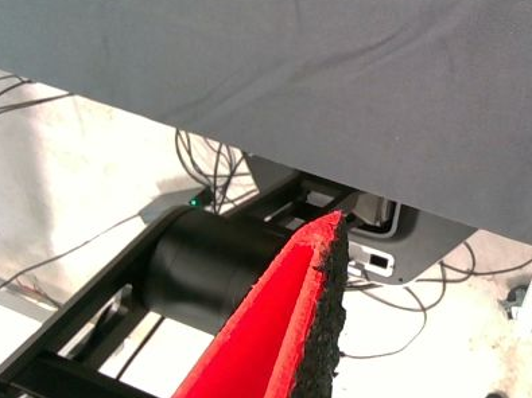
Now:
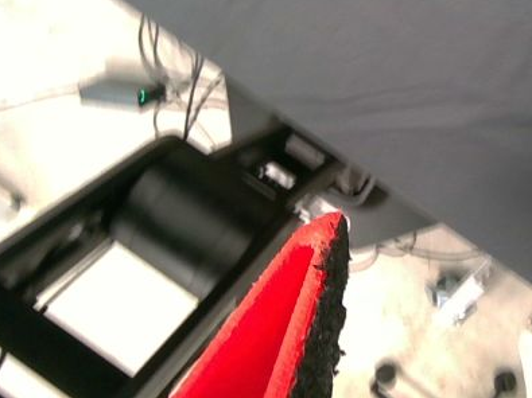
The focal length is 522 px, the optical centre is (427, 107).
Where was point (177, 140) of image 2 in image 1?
[185, 207]
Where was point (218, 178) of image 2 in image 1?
[225, 230]
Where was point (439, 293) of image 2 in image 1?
[512, 306]
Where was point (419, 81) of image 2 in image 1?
[242, 63]
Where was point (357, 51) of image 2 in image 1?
[196, 57]
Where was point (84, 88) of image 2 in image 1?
[142, 209]
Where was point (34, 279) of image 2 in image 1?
[91, 350]
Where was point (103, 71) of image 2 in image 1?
[157, 194]
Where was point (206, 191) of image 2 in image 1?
[213, 243]
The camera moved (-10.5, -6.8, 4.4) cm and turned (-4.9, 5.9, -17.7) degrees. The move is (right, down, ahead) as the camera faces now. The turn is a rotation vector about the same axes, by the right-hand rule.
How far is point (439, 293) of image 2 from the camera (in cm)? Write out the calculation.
Match in image 1: (512, 306)
Lens distortion: small
With the camera's turn undone = (512, 306) rotated by (4.9, -5.9, 17.7) degrees = (401, 264)
Shift in x = 401 − 439 = -38 px
Pixels from centre = 401 − 427 = -26 px
Depth = (focal length × move right − pixels from centre × move ahead) ÷ shift = (522 × (-10.5) − (-26) × 4.4) ÷ (-38) = (-5481 − (-114.4)) ÷ (-38) = -5366.6 ÷ (-38) = 141.2 cm
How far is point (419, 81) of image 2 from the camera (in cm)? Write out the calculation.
Match in image 1: (242, 63)
Lens distortion: small
With the camera's turn undone = (242, 63) rotated by (4.9, -5.9, 17.7) degrees = (207, -51)
Shift in x = 207 − 419 = -212 px
Pixels from centre = 207 − 427 = -220 px
Depth = (focal length × move right − pixels from centre × move ahead) ÷ shift = (522 × (-10.5) − (-220) × 4.4) ÷ (-212) = (-5481 − (-968)) ÷ (-212) = -4513 ÷ (-212) = 21.3 cm
